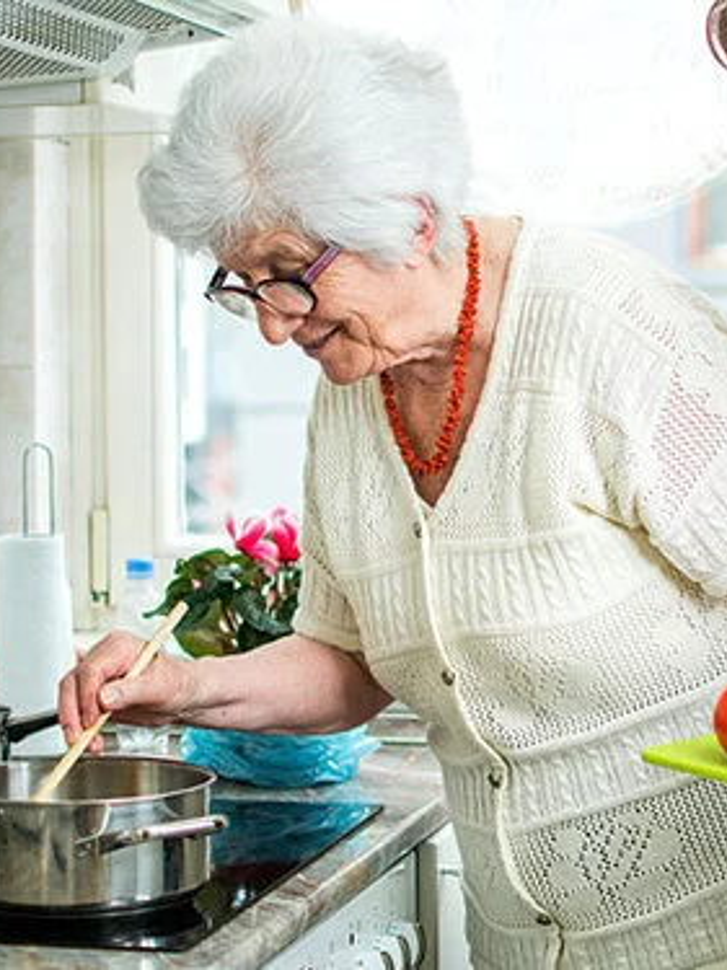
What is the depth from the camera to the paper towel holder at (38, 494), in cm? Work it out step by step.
Opposite edges: (37, 441), (38, 536)
True size across the view ≈ 11.9 cm
Apparent size = √((38 - 37)² + (536 - 441)²) = 95 px
Focal length ≈ 2100 px
Distance = focal length · true size / apparent size = 2100 · 11.9 / 95 = 263.1 cm
